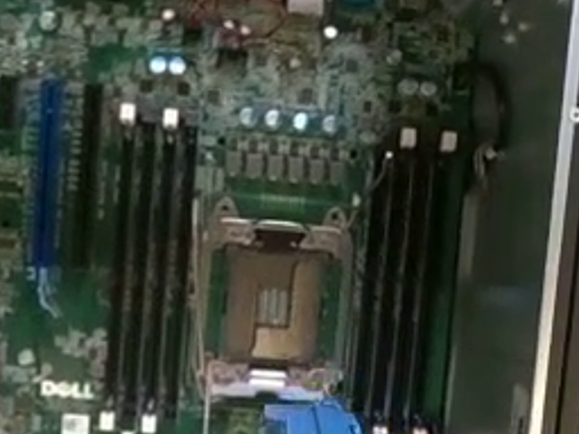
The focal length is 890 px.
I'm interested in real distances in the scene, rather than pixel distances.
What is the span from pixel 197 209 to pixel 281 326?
7.2cm

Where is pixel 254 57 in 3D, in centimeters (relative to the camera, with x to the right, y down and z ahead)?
(-1.8, -7.8, 45.7)

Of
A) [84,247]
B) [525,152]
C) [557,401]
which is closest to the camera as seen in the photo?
[557,401]

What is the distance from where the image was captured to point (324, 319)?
45.2cm

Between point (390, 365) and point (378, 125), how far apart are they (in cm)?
12.1

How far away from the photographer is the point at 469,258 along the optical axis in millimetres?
453

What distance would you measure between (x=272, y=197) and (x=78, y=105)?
0.347 feet

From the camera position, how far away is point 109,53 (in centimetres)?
45.2

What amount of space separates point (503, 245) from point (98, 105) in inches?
8.06

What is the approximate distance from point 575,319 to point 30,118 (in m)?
0.277

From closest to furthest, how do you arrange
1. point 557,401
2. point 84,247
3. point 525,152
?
point 557,401 → point 525,152 → point 84,247

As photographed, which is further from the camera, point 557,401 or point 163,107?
point 163,107

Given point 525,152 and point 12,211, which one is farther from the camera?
point 12,211

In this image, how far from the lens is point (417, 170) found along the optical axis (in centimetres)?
45.9

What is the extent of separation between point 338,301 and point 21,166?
17.1 centimetres

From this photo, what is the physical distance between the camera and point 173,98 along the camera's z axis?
1.477 feet

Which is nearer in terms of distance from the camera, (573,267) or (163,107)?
(573,267)

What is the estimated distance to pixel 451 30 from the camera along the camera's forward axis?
46.9cm

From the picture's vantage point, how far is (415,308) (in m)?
0.456

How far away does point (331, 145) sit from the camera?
0.458 m

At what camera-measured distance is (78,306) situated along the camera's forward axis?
443 millimetres

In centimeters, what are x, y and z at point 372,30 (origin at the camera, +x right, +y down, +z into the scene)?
(4.1, -9.2, 46.4)

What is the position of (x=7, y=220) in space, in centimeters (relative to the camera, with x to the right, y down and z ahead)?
(-13.9, 0.2, 44.2)
